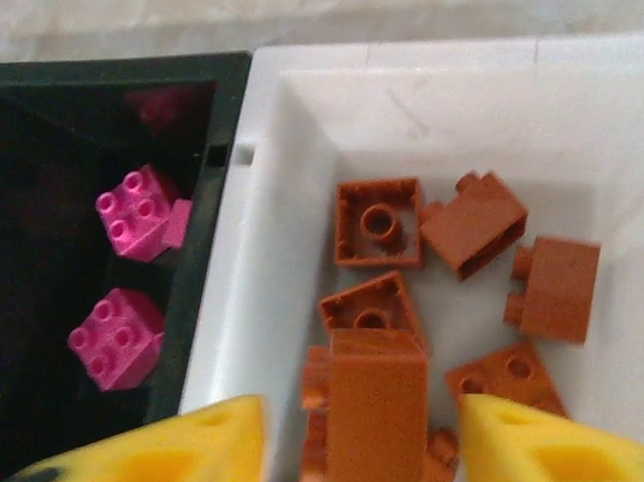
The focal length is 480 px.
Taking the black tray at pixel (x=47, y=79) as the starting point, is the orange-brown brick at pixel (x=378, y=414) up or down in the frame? down
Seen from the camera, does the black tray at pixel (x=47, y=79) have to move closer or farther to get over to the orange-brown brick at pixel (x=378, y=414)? closer
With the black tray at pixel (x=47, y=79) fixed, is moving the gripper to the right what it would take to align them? no
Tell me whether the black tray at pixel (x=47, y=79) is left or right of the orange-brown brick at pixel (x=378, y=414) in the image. left
